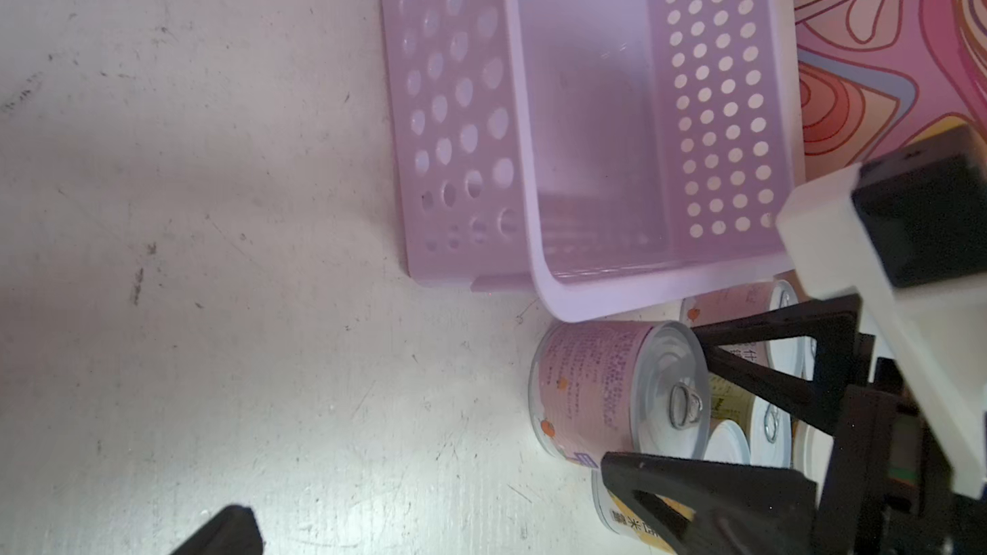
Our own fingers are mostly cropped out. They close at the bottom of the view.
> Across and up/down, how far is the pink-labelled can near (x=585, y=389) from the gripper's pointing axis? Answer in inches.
Right: 2.1 inches, then down: 2.1 inches
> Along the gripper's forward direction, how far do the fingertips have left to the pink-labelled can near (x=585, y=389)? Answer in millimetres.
106 millimetres
